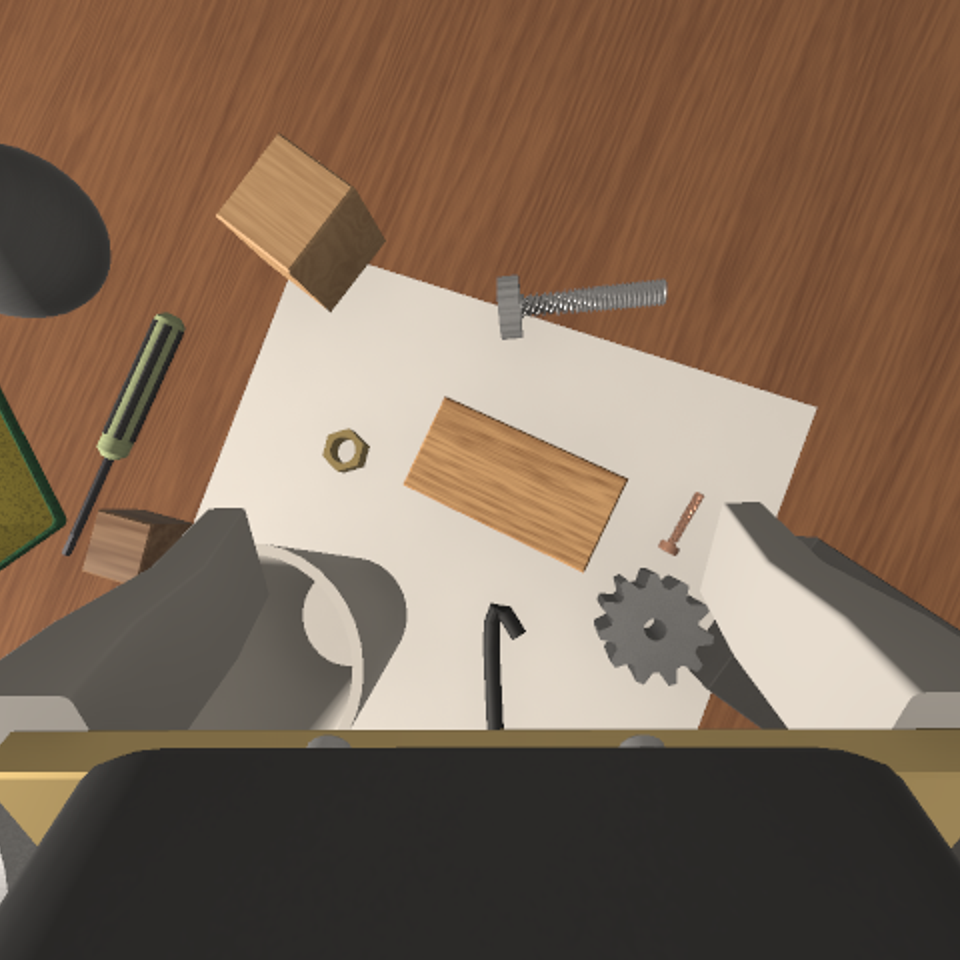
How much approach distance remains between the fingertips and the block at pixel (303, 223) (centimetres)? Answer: 13.3 cm
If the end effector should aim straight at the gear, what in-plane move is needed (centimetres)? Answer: 6.4 cm to the right / 7.5 cm down
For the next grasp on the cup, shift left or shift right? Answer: left
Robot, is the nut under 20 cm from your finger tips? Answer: yes
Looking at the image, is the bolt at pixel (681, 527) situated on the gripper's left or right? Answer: right
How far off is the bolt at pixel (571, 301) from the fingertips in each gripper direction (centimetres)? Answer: 3.5 cm to the right / 2.2 cm up / 12.8 cm forward
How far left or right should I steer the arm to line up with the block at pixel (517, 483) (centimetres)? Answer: 1.3 cm to the right
